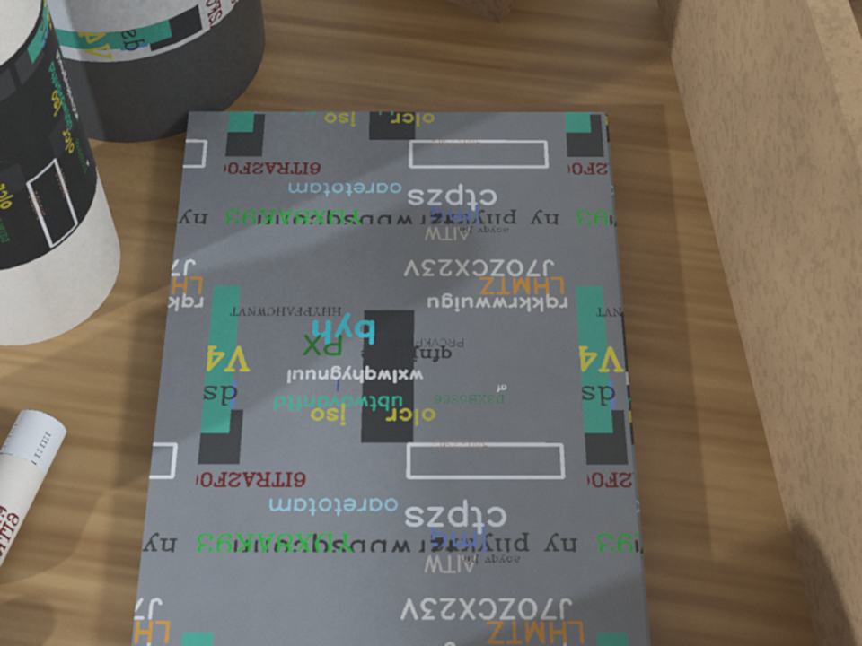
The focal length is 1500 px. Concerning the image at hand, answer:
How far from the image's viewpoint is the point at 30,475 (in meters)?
0.421

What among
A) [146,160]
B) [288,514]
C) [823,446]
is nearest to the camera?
[823,446]

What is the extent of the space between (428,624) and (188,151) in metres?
0.177

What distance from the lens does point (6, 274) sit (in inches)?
16.78

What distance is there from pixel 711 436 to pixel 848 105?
0.405 feet

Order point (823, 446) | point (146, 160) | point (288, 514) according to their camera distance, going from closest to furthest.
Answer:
point (823, 446), point (288, 514), point (146, 160)

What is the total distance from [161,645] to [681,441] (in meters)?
0.160

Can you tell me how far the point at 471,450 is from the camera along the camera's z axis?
427 mm

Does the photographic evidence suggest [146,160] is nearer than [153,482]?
No

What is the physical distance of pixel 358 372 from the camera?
0.441m

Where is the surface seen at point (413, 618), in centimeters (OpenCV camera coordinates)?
(-0.5, 7.9, 40.1)

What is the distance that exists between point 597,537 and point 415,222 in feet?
0.387

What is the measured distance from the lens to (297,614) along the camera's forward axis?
40.1cm

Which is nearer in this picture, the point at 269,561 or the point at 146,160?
the point at 269,561

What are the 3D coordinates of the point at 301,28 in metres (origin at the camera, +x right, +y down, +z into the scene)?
(-0.045, -0.103, 0.526)

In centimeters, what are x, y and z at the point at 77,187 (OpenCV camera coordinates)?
(-10.0, -3.8, 42.3)

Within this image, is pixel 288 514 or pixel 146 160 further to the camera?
pixel 146 160

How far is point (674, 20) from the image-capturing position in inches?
20.06

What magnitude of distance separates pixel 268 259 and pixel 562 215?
0.093 m

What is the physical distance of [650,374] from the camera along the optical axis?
453 millimetres

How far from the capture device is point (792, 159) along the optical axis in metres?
0.393

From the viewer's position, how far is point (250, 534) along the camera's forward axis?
1.356 feet

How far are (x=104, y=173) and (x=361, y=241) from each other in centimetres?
9.3
